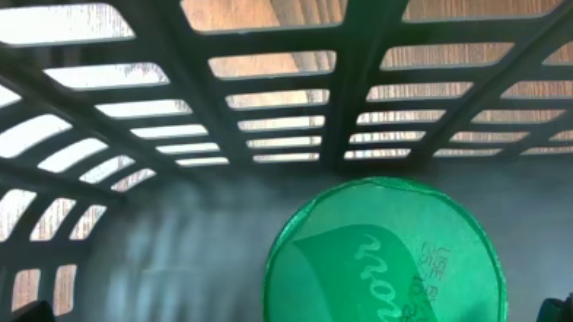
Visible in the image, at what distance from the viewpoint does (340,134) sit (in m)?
0.158

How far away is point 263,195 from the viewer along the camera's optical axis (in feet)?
0.696

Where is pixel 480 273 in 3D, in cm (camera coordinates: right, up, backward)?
(5.2, -3.0, -12.4)

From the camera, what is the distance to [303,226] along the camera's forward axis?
128 millimetres

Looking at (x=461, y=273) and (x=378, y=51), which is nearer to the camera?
(x=378, y=51)

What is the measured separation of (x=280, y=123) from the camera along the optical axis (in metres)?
0.144

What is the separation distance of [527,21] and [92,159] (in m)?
0.131

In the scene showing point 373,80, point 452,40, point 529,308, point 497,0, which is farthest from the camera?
point 497,0

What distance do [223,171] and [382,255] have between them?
9.6 cm

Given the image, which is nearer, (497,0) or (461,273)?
(461,273)

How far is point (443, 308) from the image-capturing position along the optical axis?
0.123 meters

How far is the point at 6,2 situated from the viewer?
7.2cm

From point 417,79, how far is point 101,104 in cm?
7.7

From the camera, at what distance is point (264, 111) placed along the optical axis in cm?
13.1

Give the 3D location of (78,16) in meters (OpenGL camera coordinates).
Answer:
(-0.109, 0.076, -0.249)

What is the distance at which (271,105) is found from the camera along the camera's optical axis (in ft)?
0.420

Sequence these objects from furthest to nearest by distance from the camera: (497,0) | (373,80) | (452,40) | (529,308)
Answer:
(497,0), (529,308), (373,80), (452,40)

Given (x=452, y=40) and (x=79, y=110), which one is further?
(x=79, y=110)

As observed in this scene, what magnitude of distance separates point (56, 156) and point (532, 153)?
17.5cm

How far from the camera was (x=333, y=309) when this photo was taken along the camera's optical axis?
0.125 m

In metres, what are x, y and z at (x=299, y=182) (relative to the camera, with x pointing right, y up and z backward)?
(0.006, -0.010, -0.211)

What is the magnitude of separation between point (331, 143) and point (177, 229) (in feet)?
0.283

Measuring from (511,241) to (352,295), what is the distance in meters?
0.116
